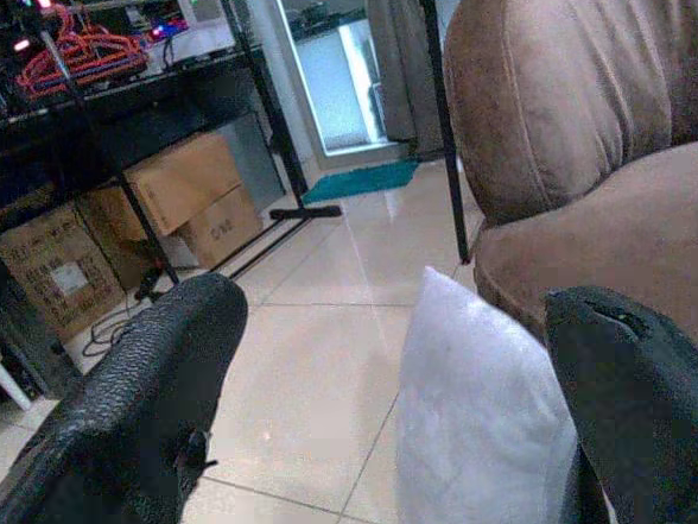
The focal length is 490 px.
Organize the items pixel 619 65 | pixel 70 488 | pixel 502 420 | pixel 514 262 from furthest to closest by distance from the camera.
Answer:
pixel 619 65 → pixel 514 262 → pixel 502 420 → pixel 70 488

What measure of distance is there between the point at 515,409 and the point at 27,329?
1.317 meters

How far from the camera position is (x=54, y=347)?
132.5cm

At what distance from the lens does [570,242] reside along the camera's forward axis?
0.527 meters

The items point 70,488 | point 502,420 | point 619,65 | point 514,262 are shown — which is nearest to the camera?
point 70,488

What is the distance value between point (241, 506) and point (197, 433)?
878 mm

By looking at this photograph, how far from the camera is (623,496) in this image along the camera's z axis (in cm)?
7.5

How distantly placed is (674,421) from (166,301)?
0.259ft

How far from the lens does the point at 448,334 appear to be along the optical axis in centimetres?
49.1

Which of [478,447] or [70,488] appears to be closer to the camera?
[70,488]

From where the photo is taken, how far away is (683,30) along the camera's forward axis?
0.657m

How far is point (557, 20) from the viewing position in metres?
0.610

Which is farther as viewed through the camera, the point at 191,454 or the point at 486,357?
the point at 486,357

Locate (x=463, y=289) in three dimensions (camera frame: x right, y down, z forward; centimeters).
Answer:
(13.3, 3.1, 55.4)

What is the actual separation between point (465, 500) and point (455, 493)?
1.2 cm

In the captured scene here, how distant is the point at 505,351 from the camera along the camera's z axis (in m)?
0.430

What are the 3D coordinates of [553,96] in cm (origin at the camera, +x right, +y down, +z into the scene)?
(25.0, -20.1, 58.3)

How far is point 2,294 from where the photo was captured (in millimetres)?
1228

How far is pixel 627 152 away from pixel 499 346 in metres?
0.434

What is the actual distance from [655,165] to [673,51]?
17.1cm

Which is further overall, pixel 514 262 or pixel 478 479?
pixel 514 262

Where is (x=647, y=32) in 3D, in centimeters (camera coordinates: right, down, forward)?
(41.4, -31.8, 66.2)

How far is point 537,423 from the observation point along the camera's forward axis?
1.277ft
